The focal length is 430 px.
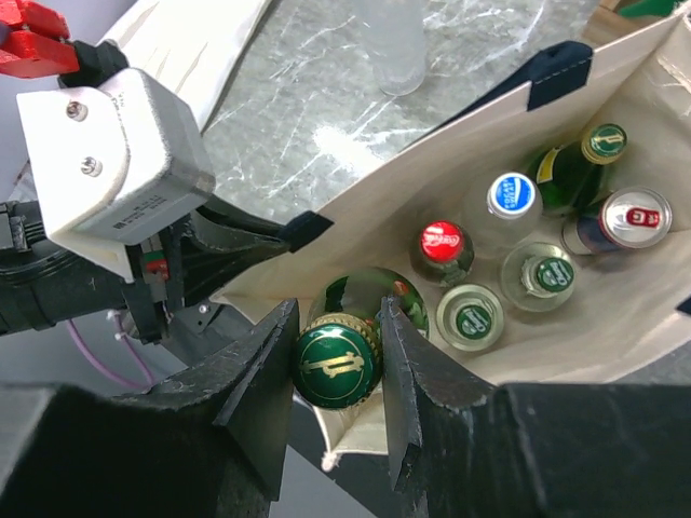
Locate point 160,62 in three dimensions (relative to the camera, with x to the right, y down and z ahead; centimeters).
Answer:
(-27.1, -27.3, 59.1)

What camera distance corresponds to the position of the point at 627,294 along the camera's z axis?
0.34 meters

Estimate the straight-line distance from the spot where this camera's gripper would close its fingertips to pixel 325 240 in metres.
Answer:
0.17

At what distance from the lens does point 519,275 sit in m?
0.36

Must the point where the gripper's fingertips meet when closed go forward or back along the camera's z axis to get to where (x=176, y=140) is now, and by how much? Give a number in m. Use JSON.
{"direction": "back", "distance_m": 0.021}

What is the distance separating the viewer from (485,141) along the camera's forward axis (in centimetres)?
30.6

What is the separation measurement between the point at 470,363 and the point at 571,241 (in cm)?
18.1

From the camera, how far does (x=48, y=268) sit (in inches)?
7.06

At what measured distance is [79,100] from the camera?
12.5 centimetres

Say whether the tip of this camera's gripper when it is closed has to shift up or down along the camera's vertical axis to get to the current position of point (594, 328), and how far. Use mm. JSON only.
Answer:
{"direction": "down", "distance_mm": 37}

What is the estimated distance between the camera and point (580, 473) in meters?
0.03

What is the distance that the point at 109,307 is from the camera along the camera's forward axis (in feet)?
0.66

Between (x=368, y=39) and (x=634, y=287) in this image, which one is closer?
(x=634, y=287)

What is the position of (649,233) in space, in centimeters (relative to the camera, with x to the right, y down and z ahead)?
(24.3, -1.9, 34.5)

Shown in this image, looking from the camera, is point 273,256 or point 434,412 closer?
point 434,412

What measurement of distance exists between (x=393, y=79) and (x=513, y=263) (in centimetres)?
26.1

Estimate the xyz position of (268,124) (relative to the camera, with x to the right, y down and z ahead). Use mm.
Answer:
(-114, -176, 567)

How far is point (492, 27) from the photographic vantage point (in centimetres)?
51.4

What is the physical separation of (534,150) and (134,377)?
58.5 centimetres

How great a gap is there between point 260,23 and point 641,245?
21.06 inches

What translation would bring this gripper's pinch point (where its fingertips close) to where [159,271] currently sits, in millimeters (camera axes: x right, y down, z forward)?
(-76, -12, 28)

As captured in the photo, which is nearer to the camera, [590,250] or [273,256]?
[273,256]

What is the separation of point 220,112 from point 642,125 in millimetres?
493

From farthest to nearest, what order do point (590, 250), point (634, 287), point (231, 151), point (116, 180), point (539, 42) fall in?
point (231, 151) → point (539, 42) → point (590, 250) → point (634, 287) → point (116, 180)

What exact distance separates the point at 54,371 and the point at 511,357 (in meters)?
0.62

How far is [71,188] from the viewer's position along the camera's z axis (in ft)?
0.41

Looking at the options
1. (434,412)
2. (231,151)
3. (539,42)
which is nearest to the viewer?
(434,412)
